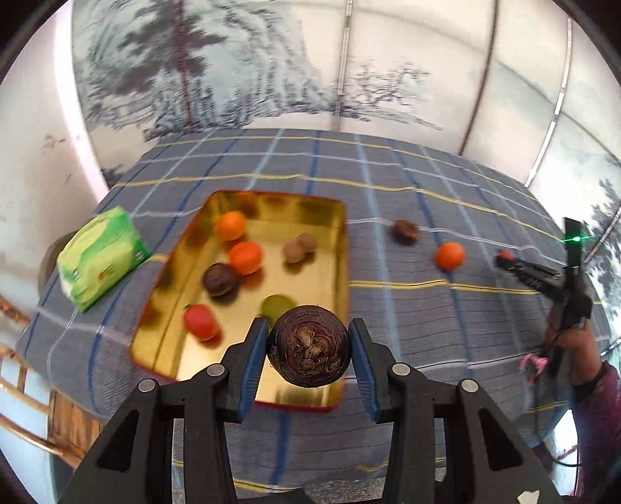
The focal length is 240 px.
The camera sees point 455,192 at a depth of 44.5 cm.
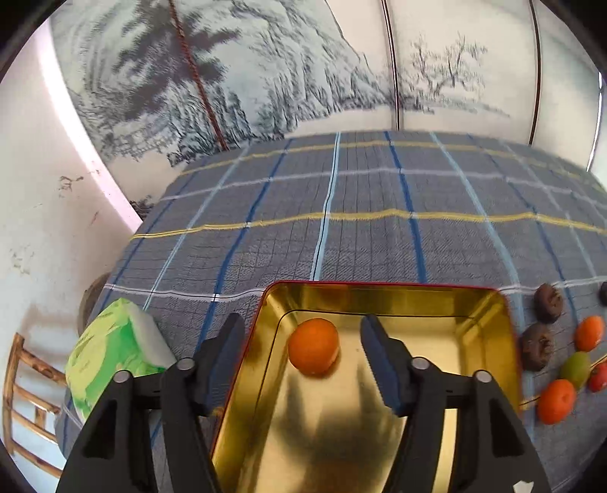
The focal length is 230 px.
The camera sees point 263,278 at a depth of 23.0 cm.
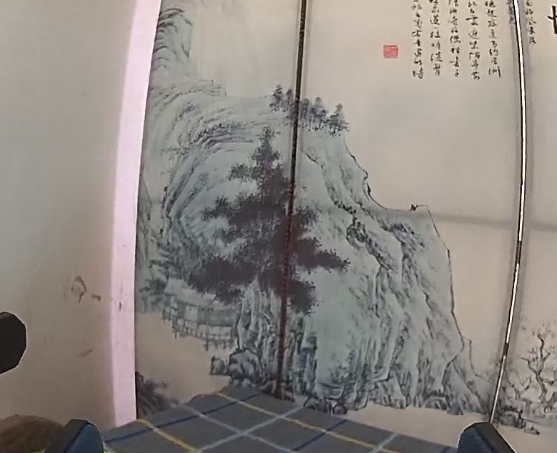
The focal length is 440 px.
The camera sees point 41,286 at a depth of 106.3 cm.
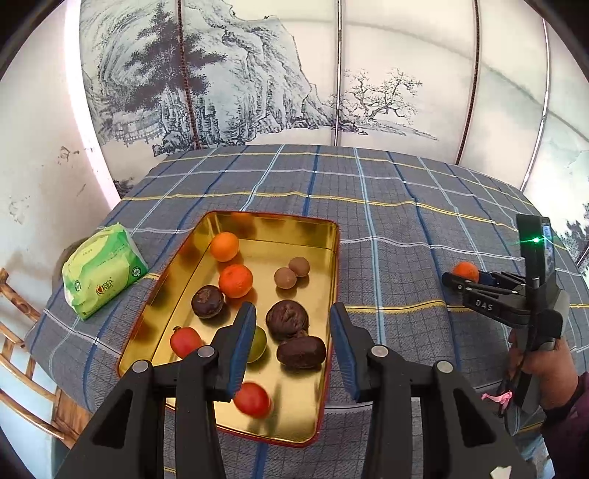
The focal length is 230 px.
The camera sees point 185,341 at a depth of 18.1 cm.
